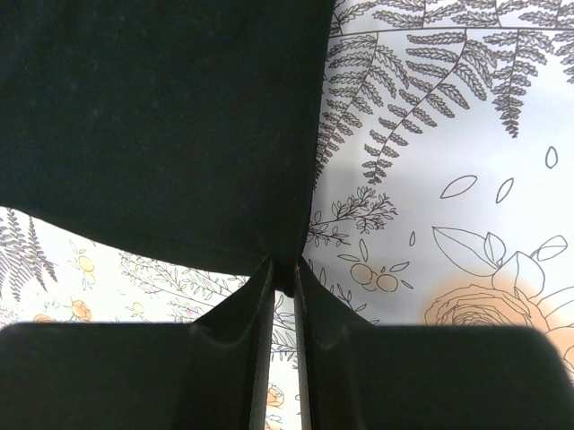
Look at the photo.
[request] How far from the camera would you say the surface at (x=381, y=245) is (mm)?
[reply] 134 mm from the camera.
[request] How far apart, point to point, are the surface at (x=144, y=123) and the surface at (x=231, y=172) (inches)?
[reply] It's about 1.7 in.
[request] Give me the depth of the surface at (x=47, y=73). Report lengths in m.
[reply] Its depth is about 0.157 m.
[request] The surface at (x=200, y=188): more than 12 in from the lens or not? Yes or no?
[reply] No
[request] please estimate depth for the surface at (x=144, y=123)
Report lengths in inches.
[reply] It's about 5.8 in away.
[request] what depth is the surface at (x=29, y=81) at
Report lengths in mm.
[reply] 163 mm or so.
